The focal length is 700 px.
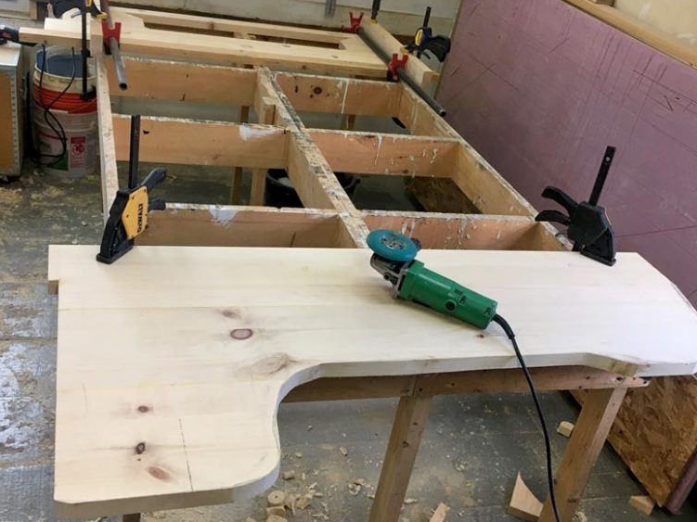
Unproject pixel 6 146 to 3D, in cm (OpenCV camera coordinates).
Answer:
(-159, -53, 333)

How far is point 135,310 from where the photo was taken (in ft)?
4.05

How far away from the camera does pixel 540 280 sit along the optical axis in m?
1.56

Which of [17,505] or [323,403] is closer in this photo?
[17,505]

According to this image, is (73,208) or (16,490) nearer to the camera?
(16,490)

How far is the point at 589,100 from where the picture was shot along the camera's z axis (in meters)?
2.63

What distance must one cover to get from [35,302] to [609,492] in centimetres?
216

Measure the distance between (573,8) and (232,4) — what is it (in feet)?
6.18

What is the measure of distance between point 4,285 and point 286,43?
171cm

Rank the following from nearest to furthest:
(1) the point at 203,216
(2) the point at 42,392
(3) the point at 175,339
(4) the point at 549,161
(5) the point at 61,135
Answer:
(3) the point at 175,339
(1) the point at 203,216
(2) the point at 42,392
(4) the point at 549,161
(5) the point at 61,135

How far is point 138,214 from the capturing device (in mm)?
1382

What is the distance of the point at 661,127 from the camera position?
2299 mm

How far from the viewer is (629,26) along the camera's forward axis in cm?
255

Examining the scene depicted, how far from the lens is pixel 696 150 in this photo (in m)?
2.16

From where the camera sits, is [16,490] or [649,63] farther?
[649,63]

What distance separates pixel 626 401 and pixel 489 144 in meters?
1.37

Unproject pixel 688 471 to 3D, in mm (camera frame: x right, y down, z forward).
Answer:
(1055, 654, 2132)

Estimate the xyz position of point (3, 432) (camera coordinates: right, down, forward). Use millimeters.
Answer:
(-1021, 509, 2097)

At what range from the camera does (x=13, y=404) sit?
86.5 inches

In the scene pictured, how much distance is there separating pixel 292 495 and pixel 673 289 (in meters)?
1.20

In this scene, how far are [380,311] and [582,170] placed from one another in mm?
1620

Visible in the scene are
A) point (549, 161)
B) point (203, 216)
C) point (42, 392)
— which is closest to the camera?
point (203, 216)

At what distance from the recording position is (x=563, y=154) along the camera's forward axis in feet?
9.07
